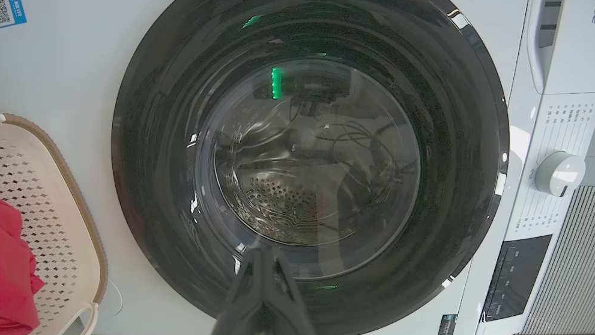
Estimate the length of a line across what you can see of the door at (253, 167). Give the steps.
Actual span ≈ 42.2 cm
Endpoints: (113, 167), (505, 167)
Apparent span = 505 − 113 = 392 px
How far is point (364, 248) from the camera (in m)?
0.39
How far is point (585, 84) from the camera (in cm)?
28.4
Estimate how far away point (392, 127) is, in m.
0.33
